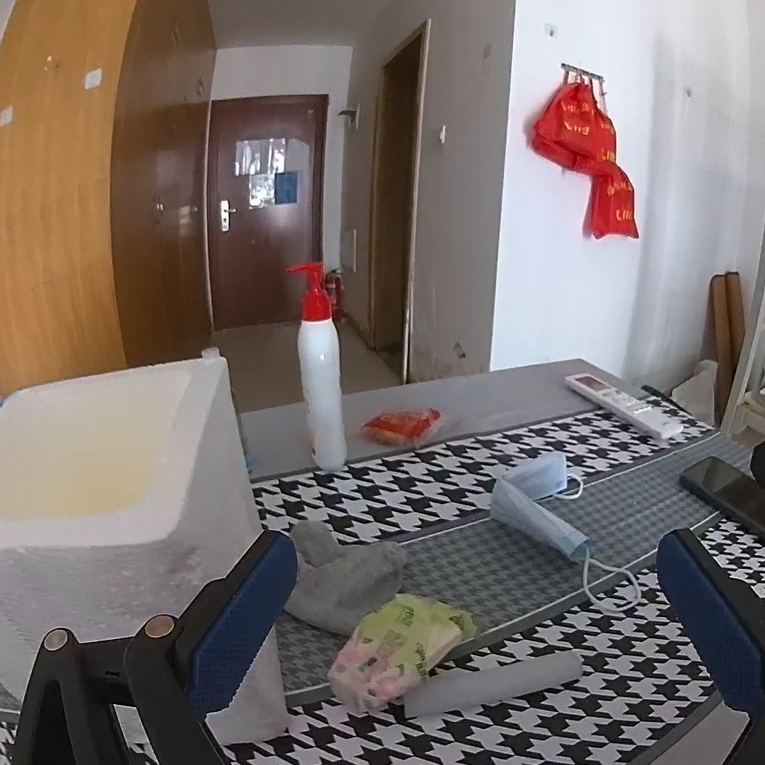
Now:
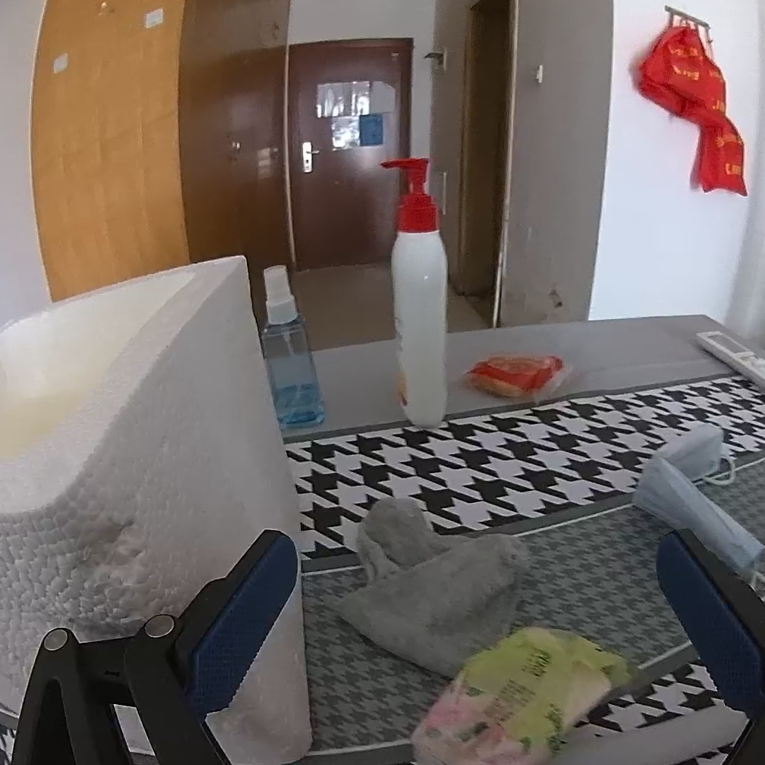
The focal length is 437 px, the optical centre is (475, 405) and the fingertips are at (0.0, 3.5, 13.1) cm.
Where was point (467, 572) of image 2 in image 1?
[361, 567]
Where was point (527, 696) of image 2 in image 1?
[402, 640]
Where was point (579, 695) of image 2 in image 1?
[437, 637]
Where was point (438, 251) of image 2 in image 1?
[332, 335]
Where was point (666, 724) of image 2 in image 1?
[513, 666]
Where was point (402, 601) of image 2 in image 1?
[318, 589]
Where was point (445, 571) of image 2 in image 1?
[346, 567]
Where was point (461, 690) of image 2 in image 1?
[357, 638]
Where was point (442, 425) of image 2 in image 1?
[344, 469]
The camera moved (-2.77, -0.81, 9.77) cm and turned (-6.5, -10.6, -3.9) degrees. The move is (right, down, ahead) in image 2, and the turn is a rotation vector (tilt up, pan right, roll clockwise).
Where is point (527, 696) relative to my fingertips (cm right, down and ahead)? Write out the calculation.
Same point in image 1: (402, 640)
Lens distortion: too large to triangulate
Depth ≈ 14.3 cm
Right of the camera ≈ 2.0 cm
Down from the camera ≈ 11.4 cm
Offset = (right, down, depth) - fingertips = (2.0, 11.4, 14.3) - (0.0, 3.5, 13.1) = (2.0, 7.9, 1.2) cm
Is that point where the fingertips would close? no
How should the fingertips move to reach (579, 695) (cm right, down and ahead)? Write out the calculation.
Same point in image 1: (437, 637)
Lens distortion: too large to triangulate
Depth ≈ 13.8 cm
Right of the camera ≈ 4.0 cm
Down from the camera ≈ 11.2 cm
Offset = (right, down, depth) - fingertips = (4.0, 11.2, 13.8) - (0.0, 3.5, 13.1) = (4.0, 7.7, 0.7) cm
Is that point where the fingertips would close? no
